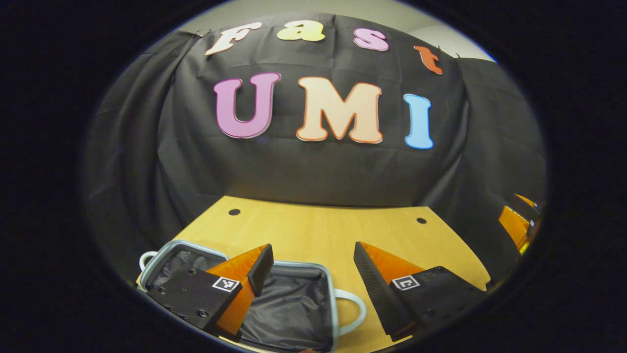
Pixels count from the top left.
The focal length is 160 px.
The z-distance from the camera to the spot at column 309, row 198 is 66.0 centimeters.
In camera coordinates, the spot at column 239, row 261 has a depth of 9.5 centimeters.
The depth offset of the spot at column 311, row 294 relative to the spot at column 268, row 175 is -36.7 centimeters.
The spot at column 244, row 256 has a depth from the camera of 10.4 centimeters.
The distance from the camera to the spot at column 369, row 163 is 58.9 centimeters.
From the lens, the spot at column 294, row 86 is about 47.6 centimeters away.
